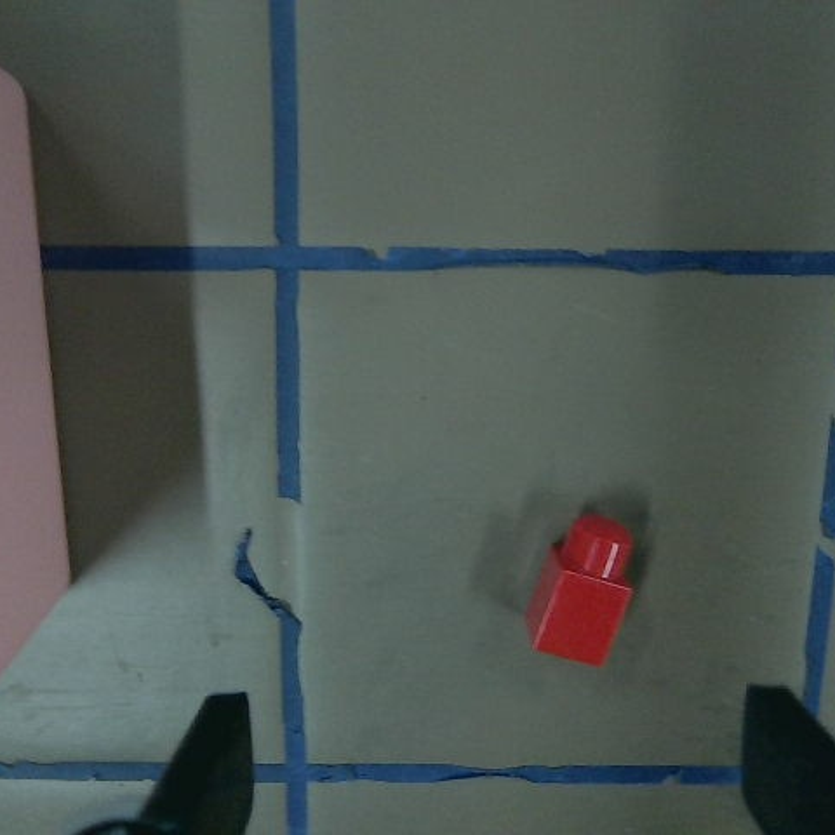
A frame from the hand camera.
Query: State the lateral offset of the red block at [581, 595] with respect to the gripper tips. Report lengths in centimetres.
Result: 4.8 to the right
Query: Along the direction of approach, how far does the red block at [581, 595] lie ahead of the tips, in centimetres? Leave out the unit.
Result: 16.7
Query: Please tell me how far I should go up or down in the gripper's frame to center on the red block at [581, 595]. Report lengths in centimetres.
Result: 3.4 down
